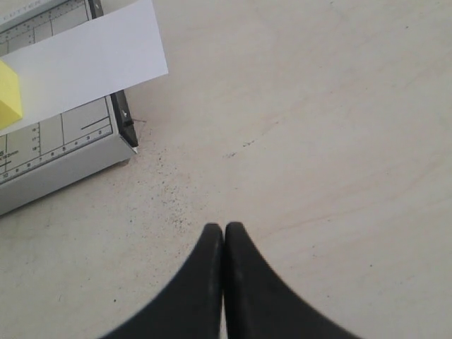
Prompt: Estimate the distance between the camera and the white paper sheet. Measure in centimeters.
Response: about 31.3 centimetres

